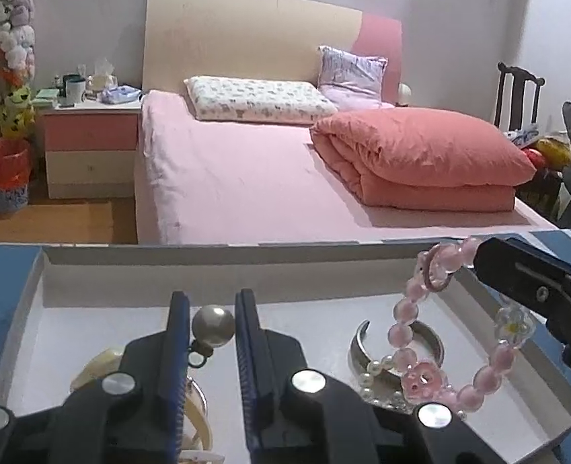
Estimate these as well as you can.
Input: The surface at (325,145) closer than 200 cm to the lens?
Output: Yes.
